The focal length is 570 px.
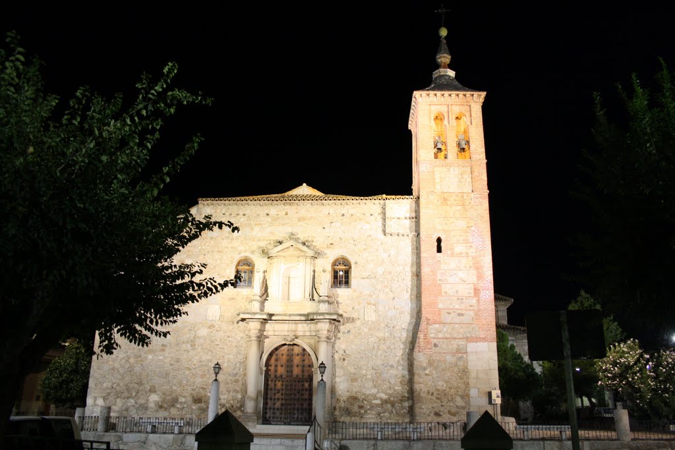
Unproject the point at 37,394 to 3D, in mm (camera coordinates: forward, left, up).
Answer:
(31016, 16338, -9218)

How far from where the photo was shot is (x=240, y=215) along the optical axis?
22.7 metres

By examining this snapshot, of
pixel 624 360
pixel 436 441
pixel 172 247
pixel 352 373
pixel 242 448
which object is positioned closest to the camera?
pixel 242 448

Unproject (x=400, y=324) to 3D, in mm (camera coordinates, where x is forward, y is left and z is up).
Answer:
(20750, -2292, -3624)

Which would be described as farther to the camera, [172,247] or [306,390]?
[306,390]

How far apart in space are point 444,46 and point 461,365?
14426 mm

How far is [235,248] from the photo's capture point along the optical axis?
2228cm

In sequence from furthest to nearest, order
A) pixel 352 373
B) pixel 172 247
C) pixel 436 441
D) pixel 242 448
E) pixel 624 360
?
pixel 624 360 > pixel 352 373 > pixel 436 441 > pixel 172 247 > pixel 242 448

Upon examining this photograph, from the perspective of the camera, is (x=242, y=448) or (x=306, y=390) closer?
(x=242, y=448)

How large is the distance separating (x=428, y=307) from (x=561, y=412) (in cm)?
1526

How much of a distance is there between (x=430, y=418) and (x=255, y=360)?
6.39 m

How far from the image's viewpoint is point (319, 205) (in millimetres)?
22469

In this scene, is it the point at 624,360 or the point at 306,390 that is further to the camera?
the point at 624,360

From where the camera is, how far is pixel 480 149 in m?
22.2

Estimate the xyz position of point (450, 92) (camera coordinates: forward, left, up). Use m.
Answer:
(23.03, -4.57, 5.35)

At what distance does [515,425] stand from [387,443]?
4566 millimetres

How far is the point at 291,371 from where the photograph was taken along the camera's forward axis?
20.9 metres

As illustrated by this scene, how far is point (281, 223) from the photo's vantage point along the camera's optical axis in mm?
22391

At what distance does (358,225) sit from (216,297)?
20.1 ft

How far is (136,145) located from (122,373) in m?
12.9

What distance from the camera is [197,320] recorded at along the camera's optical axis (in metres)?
21.5

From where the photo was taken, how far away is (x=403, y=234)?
21.8 m

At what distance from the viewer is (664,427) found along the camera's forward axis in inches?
788
